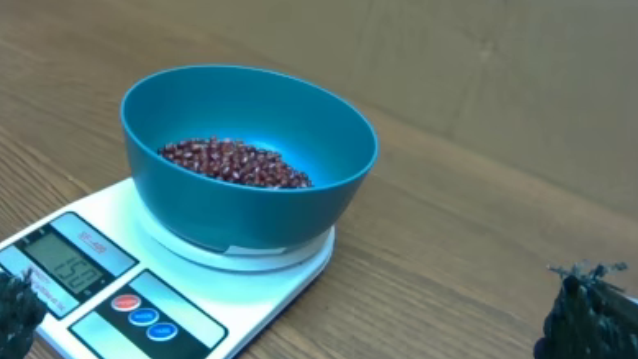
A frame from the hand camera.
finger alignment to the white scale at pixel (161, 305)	left by 78 mm, then down by 157 mm
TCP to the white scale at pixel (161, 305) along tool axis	154 mm
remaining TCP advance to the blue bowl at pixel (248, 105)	317 mm
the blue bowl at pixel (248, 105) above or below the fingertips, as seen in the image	above
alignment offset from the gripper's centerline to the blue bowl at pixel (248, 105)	left by 41 mm, then down by 106 mm
